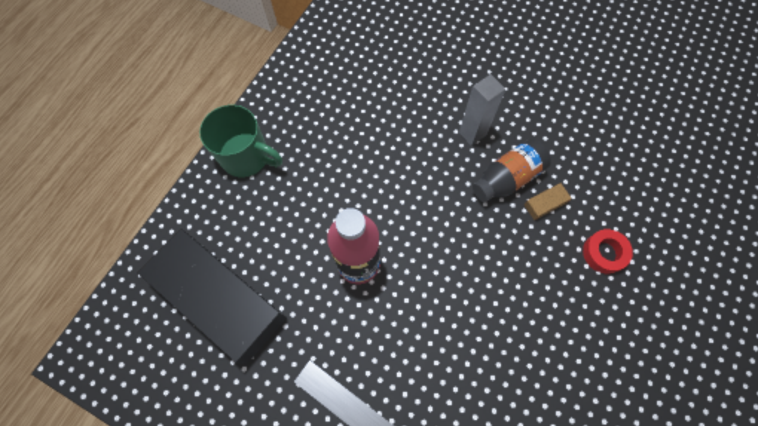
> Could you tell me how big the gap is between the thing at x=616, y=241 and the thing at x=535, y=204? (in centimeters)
5.7cm.
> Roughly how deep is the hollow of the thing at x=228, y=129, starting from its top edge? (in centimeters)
6.9cm.
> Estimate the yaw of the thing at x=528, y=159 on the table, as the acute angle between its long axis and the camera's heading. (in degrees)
56°.
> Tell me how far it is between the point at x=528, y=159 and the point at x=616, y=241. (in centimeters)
16.1cm.
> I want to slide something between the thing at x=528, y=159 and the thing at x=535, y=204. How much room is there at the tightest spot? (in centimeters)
2.0cm.
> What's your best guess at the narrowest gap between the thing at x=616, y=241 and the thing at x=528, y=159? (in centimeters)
10.9cm.
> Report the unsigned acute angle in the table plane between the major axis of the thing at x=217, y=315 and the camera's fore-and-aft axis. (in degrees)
50°.
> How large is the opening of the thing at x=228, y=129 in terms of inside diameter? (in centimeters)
7.4cm.
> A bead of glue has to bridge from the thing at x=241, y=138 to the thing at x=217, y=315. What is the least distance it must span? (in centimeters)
10.5cm.
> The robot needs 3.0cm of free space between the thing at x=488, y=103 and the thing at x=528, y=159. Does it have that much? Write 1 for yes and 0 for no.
1
